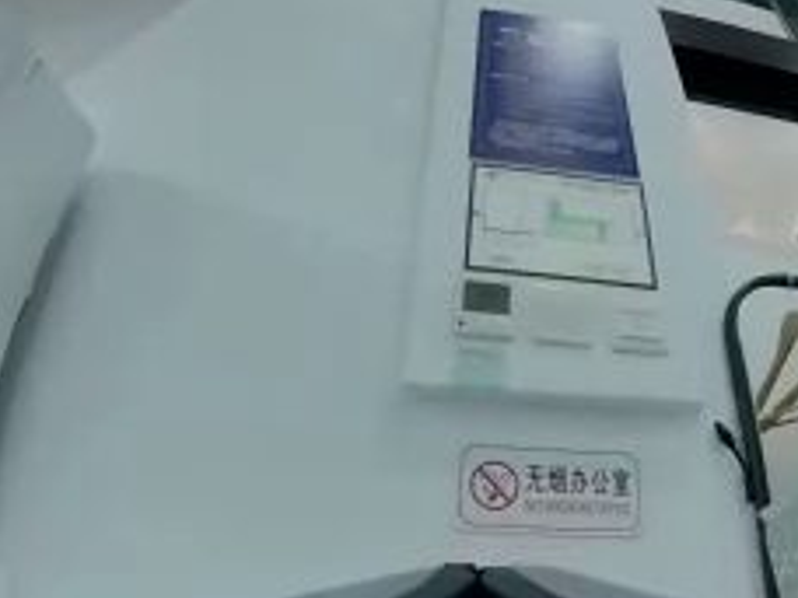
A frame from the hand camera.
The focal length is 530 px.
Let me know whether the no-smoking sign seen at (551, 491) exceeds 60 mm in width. Yes
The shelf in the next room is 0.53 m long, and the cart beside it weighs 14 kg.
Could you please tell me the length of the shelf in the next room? 0.53 m
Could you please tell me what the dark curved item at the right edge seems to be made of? Possibly plastic or rubber
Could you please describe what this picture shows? It is a slightly blurry, tilted view of a pale wall with a mounted board of notices, a small sign below it, and a dark curved tube or cable at the right.
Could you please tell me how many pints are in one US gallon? 8 pints
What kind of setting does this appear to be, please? It appears to be an indoor office space.
